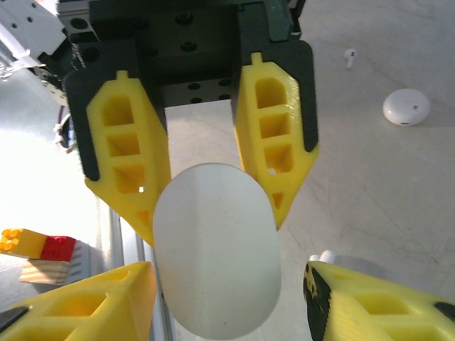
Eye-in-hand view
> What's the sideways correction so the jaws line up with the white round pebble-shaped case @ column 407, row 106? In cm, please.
21.6 centimetres right.
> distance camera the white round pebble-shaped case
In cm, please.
Roughly 33.2 centimetres.
